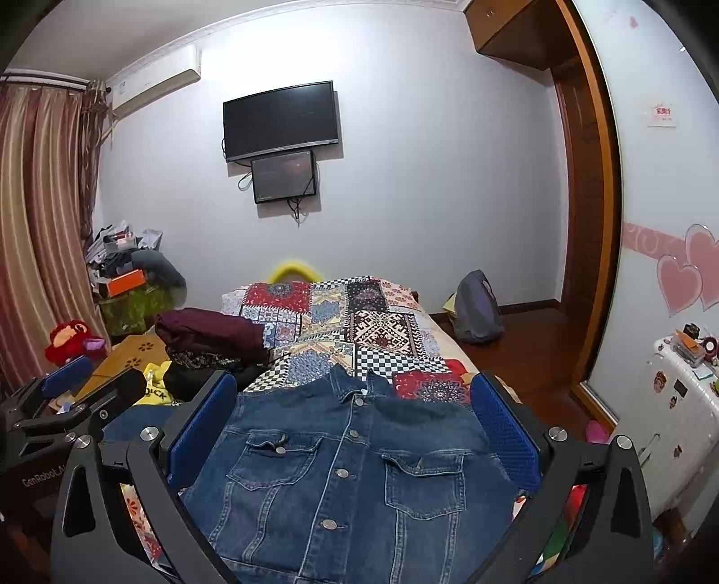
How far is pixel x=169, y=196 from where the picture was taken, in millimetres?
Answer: From the lens, pixel x=169, y=196 is about 1503 mm away.
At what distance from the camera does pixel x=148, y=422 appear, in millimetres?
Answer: Pixel x=148, y=422 appears at a camera distance of 444 mm.
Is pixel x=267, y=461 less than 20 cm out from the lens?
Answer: No
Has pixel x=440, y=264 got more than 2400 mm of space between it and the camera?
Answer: No
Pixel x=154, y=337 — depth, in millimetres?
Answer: From where the picture was taken, pixel x=154, y=337 is about 987 mm away.
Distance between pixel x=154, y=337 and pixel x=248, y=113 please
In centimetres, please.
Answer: As the crow flies, pixel x=154, y=337 to pixel x=248, y=113 is 135 cm.
